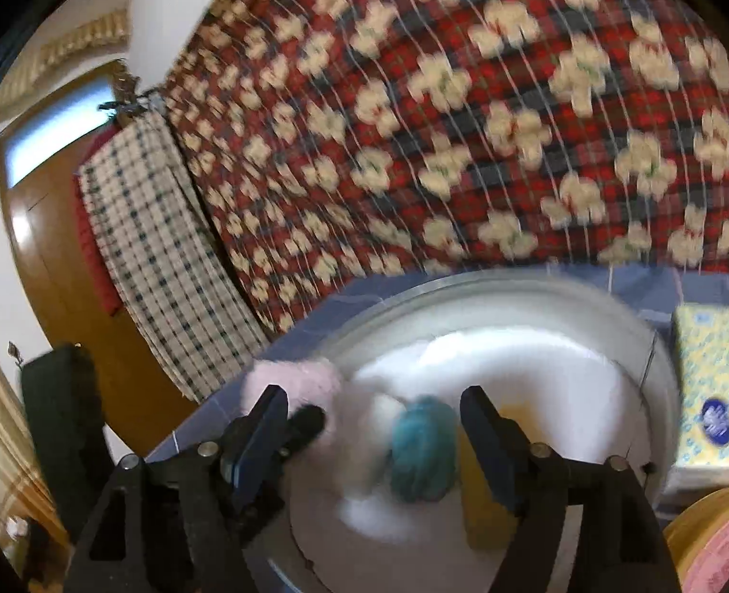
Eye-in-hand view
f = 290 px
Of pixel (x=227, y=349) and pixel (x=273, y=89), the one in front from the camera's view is pixel (x=273, y=89).
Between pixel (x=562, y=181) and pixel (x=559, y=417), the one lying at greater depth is pixel (x=562, y=181).
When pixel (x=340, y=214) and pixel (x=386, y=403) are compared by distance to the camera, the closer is pixel (x=386, y=403).
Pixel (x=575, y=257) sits twenty-nine centimetres from the camera.
